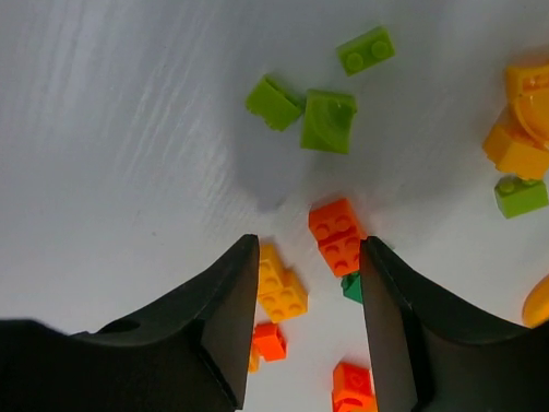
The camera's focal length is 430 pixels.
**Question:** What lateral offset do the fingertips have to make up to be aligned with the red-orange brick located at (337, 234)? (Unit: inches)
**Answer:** For the red-orange brick located at (337, 234): 0.4 inches right.

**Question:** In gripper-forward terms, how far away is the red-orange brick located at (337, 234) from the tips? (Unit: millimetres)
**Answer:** It's 7 millimetres.

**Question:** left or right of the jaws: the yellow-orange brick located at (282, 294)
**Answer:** From what I can see, left.

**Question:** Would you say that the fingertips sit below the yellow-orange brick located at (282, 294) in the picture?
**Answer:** No.

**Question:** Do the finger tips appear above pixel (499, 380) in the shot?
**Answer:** Yes.

